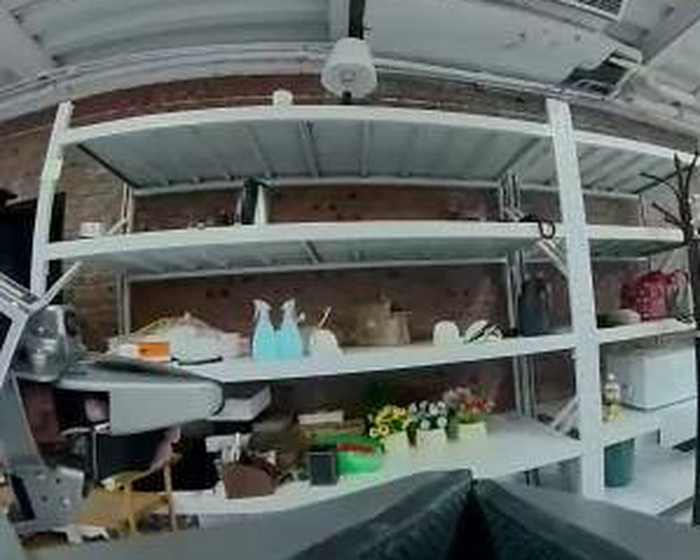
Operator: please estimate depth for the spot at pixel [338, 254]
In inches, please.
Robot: ~61 in.
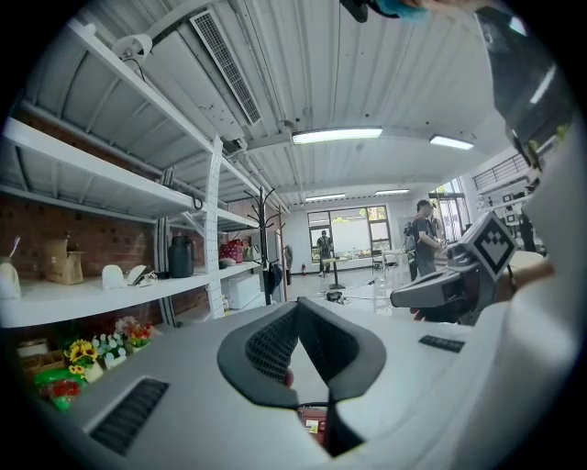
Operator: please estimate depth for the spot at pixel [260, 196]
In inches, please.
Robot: ~50 in.
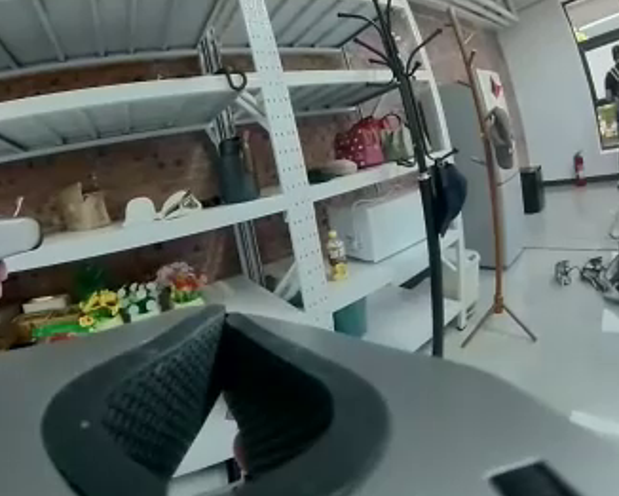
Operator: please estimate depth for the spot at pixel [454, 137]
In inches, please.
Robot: ~84 in.
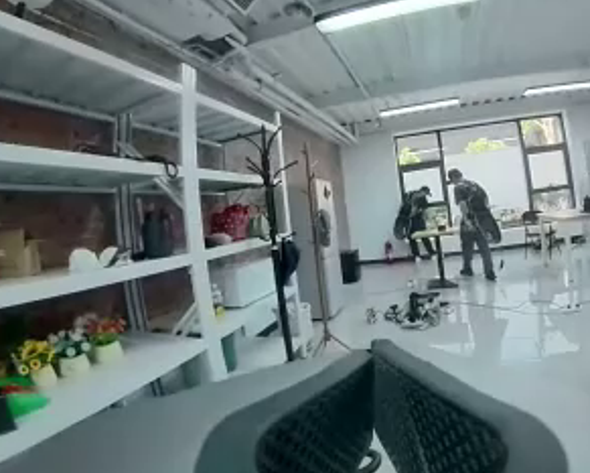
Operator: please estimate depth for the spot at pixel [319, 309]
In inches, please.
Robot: ~129 in.
